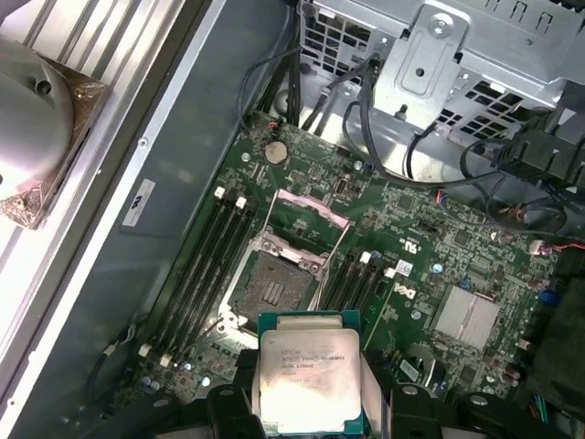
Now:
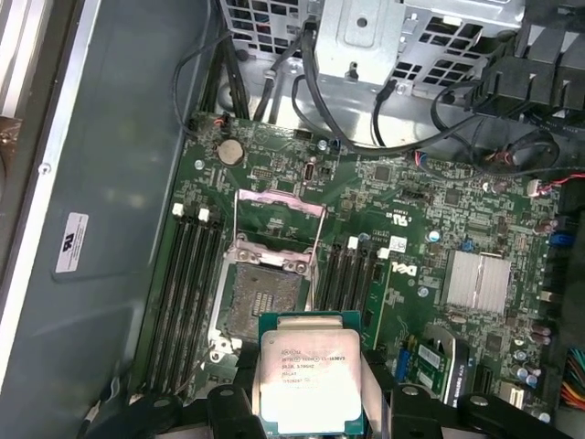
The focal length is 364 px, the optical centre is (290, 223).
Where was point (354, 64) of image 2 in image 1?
[405, 106]
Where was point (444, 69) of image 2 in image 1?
[481, 124]
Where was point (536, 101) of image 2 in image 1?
[553, 173]
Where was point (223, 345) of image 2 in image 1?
[231, 319]
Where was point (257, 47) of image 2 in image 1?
[320, 65]
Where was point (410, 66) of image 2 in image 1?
[452, 114]
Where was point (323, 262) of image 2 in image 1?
[334, 268]
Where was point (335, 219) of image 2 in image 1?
[354, 233]
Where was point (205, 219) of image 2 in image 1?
[241, 206]
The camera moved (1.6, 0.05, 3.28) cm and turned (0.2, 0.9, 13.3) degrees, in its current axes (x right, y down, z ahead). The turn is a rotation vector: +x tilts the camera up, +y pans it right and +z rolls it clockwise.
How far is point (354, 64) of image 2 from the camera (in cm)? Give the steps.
Match in image 1: (405, 106)
Lens distortion: small
Corrected for the turn = (405, 106) rotated by (-0.2, -0.9, -13.3) degrees = (369, 85)
Shift in y = 85 − 64 = 21 px
Pixels from centre = 85 − 223 = -138 px
Depth = (focal length × move down − pixels from centre × move ahead) ÷ shift = (364 × 0.05 − (-138) × 3.28) ÷ 21 = (18.2 − (-452.64)) ÷ 21 = 470.84 ÷ 21 = 22.4 cm
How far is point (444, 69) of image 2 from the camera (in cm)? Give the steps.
Match in image 1: (481, 124)
Lens distortion: small
Corrected for the turn = (481, 124) rotated by (-0.2, -0.9, -13.3) degrees = (446, 86)
Shift in y = 86 − 69 = 17 px
Pixels from centre = 86 − 223 = -137 px
Depth = (focal length × move down − pixels from centre × move ahead) ÷ shift = (364 × 0.05 − (-137) × 3.28) ÷ 17 = (18.2 − (-449.36)) ÷ 17 = 467.56 ÷ 17 = 27.5 cm
